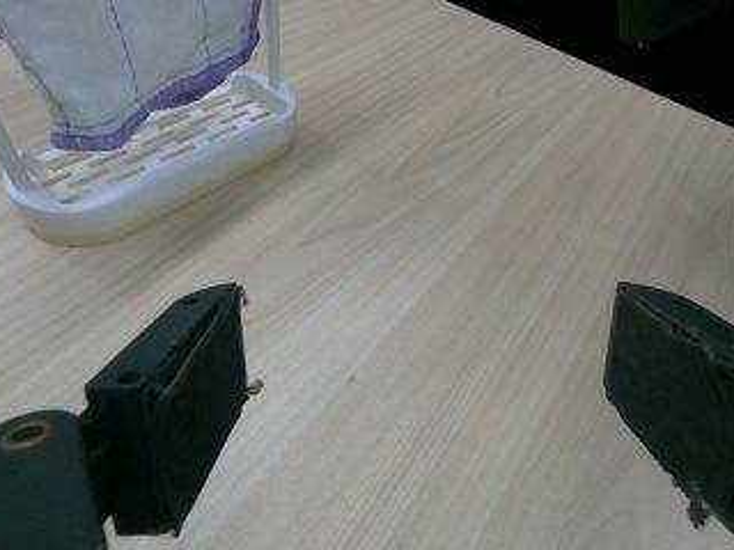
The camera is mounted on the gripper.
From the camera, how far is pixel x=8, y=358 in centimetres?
It's 21.2 cm away.
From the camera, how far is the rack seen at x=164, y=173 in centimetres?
It's 25.9 cm away.
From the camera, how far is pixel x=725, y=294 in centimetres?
It's 28.9 cm away.
